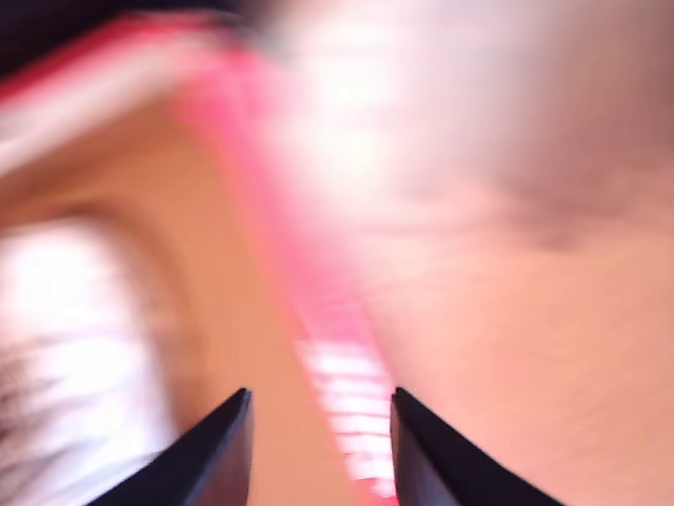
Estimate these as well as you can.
**Question:** Give the depth of the boxed shoe located at (x=44, y=357) relative to the camera. I need it in inches.
**Answer:** 14

**Question:** 20 inches: is the spot at (x=176, y=69) farther than that from the camera? Yes or no?
**Answer:** no

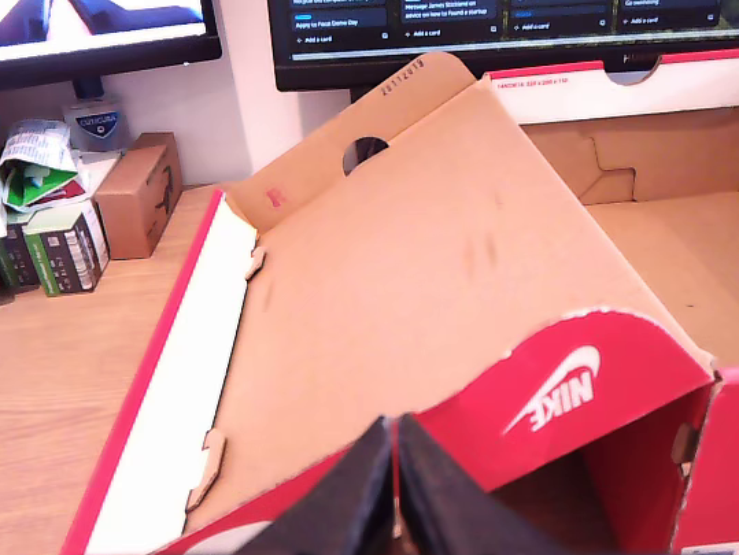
**Question:** Give the depth of the tilted red lid located at (x=377, y=277) relative to the camera. I need it in inches.
**Answer:** 12

**Question:** 30 inches: is the spot at (x=58, y=336) farther than that from the camera? Yes or no?
**Answer:** no

